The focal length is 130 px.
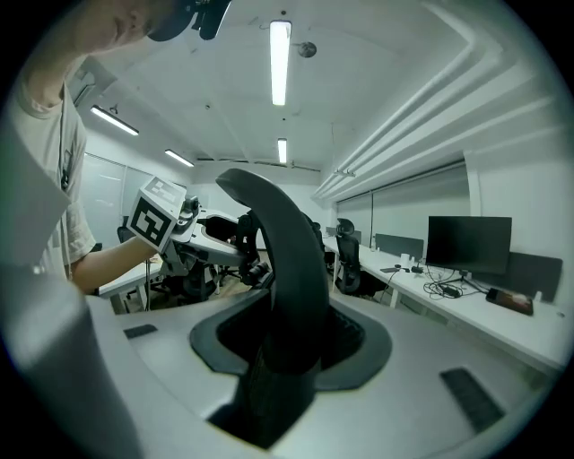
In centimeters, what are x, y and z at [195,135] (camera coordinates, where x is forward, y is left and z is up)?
(299.1, 272.3, 264.4)

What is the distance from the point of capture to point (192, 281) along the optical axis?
1.104 meters

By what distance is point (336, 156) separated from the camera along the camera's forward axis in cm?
320.0

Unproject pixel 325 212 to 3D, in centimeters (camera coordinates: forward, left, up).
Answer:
(461.2, -119.6, 51.0)

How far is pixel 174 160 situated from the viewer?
133.67 inches

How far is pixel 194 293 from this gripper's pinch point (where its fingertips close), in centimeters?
145.8

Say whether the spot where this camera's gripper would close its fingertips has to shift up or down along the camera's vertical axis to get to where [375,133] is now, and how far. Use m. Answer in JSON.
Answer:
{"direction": "up", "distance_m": 0.983}

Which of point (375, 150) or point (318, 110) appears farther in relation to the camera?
point (318, 110)

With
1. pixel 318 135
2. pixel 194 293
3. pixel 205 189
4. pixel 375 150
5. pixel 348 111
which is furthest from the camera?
pixel 205 189

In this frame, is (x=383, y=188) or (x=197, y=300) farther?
(x=383, y=188)

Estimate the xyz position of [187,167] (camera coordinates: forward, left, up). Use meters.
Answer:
(4.138, 3.861, 2.274)

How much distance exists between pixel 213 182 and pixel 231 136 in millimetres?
2091

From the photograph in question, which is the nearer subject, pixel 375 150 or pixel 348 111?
pixel 375 150

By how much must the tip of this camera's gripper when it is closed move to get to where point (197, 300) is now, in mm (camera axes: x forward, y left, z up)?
(1068, 980, -726)

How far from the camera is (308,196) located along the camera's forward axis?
4.738m

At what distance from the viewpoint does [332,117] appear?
7.086 feet

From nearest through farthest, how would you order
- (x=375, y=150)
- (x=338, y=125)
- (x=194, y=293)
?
(x=194, y=293)
(x=375, y=150)
(x=338, y=125)

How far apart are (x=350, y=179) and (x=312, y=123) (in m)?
1.446

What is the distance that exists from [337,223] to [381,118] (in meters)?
2.948

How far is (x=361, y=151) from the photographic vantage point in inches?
54.98

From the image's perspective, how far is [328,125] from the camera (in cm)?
238.3

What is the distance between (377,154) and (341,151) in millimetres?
1834

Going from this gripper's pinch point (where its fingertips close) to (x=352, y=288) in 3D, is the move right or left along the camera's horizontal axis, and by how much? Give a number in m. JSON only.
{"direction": "right", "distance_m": 0.645}

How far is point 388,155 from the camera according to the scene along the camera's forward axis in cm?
137.4

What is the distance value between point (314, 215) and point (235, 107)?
12.595 feet

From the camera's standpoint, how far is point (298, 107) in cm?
201.7

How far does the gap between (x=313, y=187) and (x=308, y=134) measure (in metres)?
2.081
